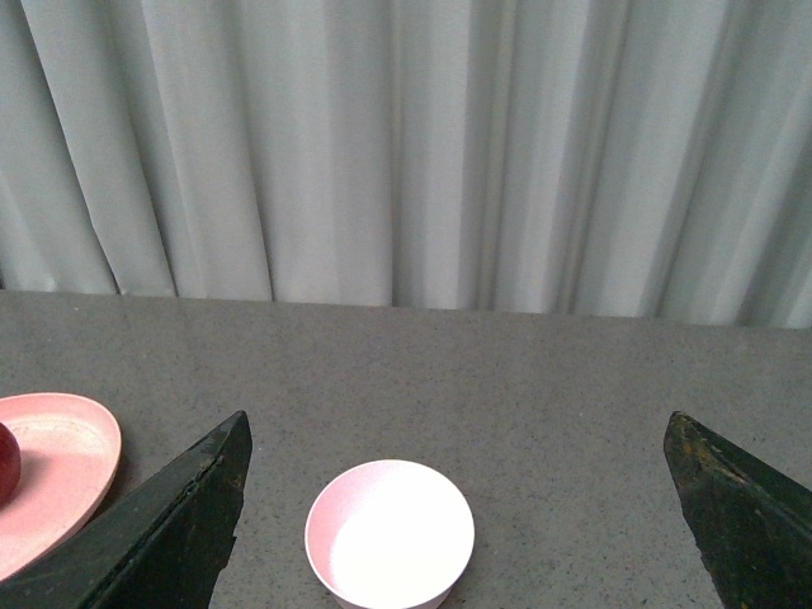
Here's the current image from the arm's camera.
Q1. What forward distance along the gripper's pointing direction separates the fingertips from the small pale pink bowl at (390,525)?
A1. 19.4 centimetres.

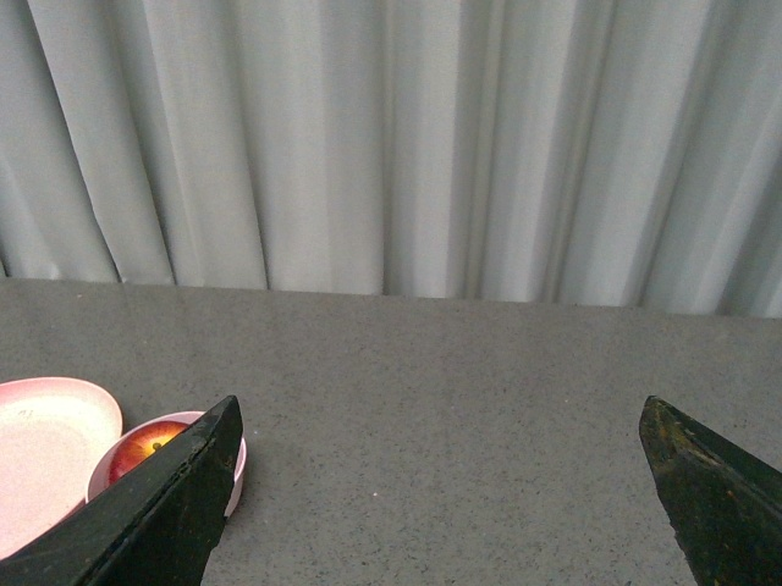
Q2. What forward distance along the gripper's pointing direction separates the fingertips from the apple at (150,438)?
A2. 21.1 centimetres.

